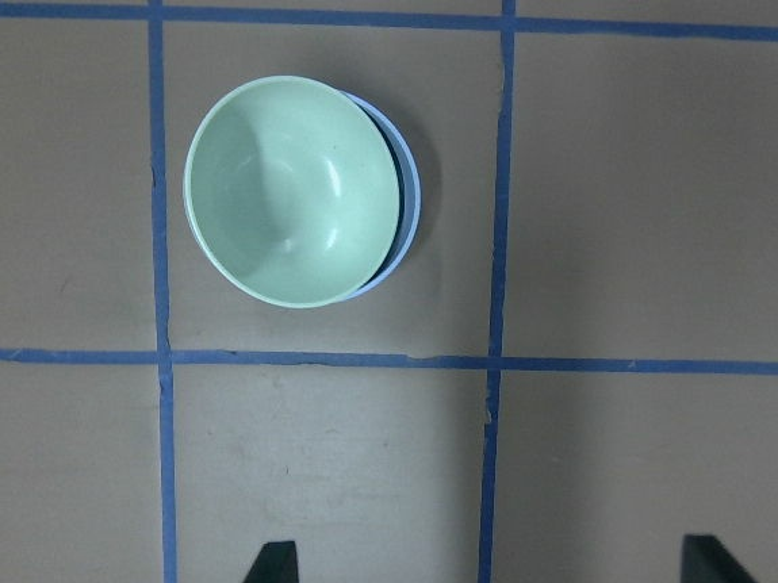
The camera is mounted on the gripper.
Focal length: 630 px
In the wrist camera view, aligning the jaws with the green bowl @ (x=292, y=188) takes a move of 11 centimetres left and 12 centimetres up.
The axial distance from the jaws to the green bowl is 29 centimetres.
